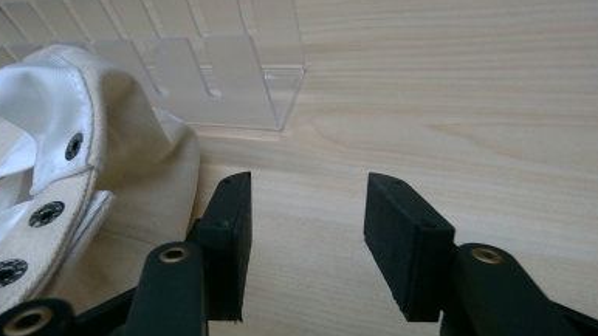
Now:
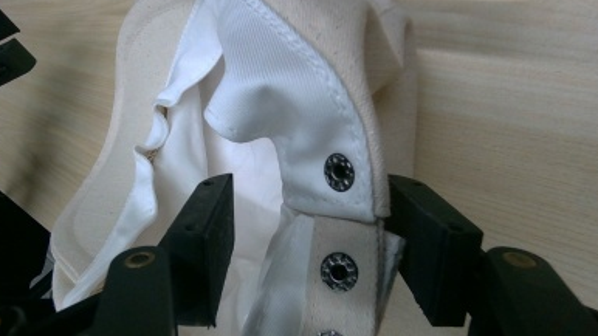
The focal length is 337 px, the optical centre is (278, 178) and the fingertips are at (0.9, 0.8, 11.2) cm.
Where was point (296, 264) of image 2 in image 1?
[9, 220]
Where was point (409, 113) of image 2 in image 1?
[187, 189]
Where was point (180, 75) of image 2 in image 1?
[5, 165]
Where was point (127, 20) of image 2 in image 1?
out of view
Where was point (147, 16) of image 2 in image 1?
out of view
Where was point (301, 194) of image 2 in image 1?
[45, 173]
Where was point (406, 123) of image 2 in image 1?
[182, 194]
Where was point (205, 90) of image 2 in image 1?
[25, 183]
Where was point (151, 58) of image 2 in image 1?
out of view
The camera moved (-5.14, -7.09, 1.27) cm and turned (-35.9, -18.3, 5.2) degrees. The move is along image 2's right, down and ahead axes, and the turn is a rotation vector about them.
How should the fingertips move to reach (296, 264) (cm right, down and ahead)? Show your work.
In image 1: (9, 220)
Lens distortion: small
Without the rotation = (9, 220) rotated by (35.9, 18.3, -5.2) degrees = (133, 24)
Disparity in y = 24 - 264 = -240 px
Pixels from centre = 24 - 178 = -154 px
Depth = (focal length · move down - pixels from centre · move ahead) / disparity = (337 · (-7.09) - (-154) · 1.27) / (-240) = (-2389.33 - (-195.58)) / (-240) = -2193.75 / (-240) = 9.1 cm
Right of the camera = (x - centre x) · depth / focal length = (296 - 278) · 9.1 / 337 = 0.5 cm
Down from the camera = (y - centre y) · depth / focal length = (264 - 178) · 9.1 / 337 = 2.3 cm
From the fingertips = (right, down, depth) - fingertips = (0.5, 2.3, 9.1) - (0.9, 0.8, 11.2) = (-0.4, 1.5, -2.1) cm
Between the fingers? yes
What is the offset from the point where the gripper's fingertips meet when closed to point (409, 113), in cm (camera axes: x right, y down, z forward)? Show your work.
In image 1: (187, 189)
Lens distortion: small
Without the rotation = (187, 189) rotated by (35.9, 18.3, -5.2) degrees = (284, -42)
Disparity in y = -42 - 113 = -155 px
Pixels from centre = -42 - 178 = -220 px
Depth = (focal length · move down - pixels from centre · move ahead) / disparity = (337 · (-7.09) - (-220) · 1.27) / (-155) = (-2389.33 - (-279.4)) / (-155) = -2109.93 / (-155) = 13.6 cm
Right of the camera = (x - centre x) · depth / focal length = (409 - 278) · 13.6 / 337 = 5.3 cm
Down from the camera = (y - centre y) · depth / focal length = (113 - 178) · 13.6 / 337 = -2.6 cm
From the fingertips = (right, down, depth) - fingertips = (5.3, -2.6, 13.6) - (0.9, 0.8, 11.2) = (4.4, -3.4, 2.4) cm
Between the fingers? no
